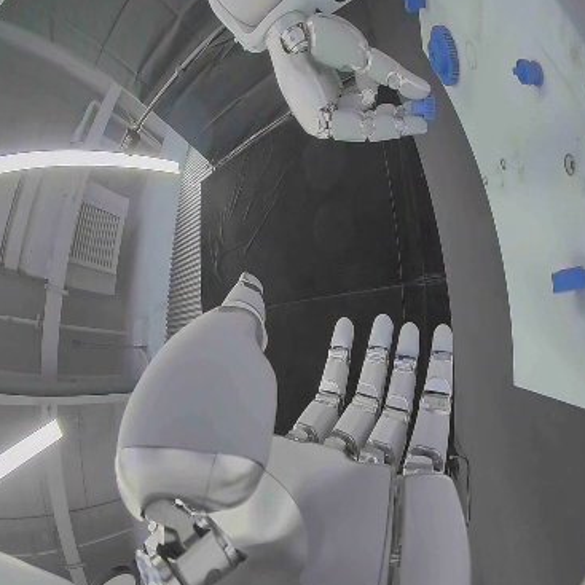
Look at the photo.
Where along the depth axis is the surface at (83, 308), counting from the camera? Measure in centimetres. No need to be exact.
The depth is 162 cm.

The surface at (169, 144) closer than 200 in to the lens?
yes

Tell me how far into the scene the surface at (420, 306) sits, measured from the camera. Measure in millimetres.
About 636 mm from the camera.

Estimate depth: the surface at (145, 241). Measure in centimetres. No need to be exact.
Somewhere near 201 cm.

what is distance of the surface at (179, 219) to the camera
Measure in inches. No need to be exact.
I'd estimate 73 in.

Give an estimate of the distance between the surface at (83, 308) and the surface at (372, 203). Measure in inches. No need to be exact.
Around 103 in.

